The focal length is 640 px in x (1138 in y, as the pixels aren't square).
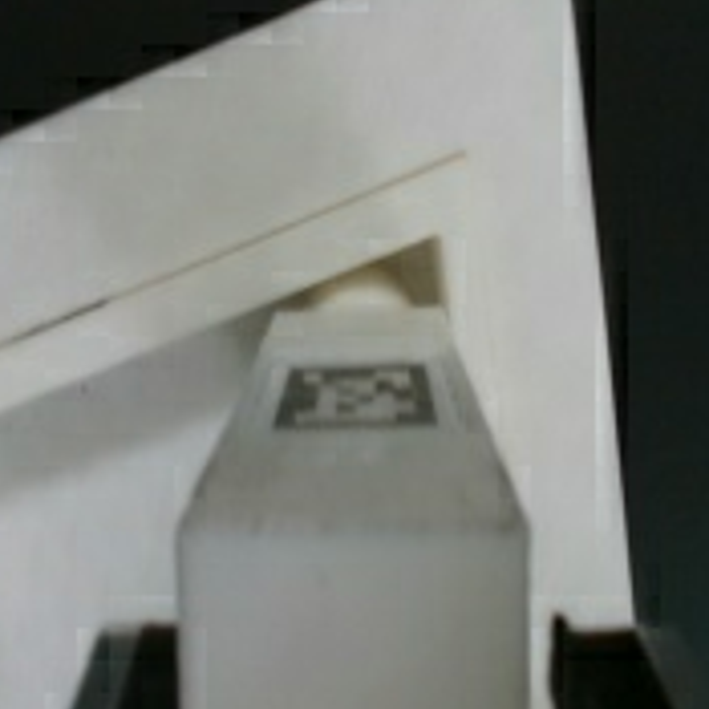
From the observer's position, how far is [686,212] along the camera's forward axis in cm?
14.3

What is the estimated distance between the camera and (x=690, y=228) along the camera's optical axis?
143 millimetres

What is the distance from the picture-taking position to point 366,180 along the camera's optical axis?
114mm

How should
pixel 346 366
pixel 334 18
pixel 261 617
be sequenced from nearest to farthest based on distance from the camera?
pixel 261 617 → pixel 346 366 → pixel 334 18

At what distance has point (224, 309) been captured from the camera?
11.7cm

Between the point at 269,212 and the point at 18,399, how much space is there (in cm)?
5.1

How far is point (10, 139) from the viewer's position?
114 millimetres

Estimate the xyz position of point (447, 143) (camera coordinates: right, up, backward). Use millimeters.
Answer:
(17, 21, -114)

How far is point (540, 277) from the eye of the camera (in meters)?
0.116

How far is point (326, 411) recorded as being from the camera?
0.076 m

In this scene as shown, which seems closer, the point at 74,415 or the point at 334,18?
the point at 334,18

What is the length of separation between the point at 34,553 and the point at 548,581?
0.378 ft

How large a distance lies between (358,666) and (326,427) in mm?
19

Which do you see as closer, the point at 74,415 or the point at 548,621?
the point at 548,621

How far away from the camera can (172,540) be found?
0.150 m

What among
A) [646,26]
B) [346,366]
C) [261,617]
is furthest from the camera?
[646,26]

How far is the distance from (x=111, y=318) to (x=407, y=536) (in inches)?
3.10

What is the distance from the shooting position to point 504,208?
4.52 inches

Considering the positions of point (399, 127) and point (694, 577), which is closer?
point (399, 127)

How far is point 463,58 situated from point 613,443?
0.049 meters

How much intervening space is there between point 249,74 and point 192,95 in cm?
1.0

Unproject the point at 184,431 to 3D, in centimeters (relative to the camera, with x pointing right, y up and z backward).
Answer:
(-3.9, -1.0, -14.7)

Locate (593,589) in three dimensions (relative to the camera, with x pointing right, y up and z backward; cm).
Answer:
(4.5, -2.5, -12.2)
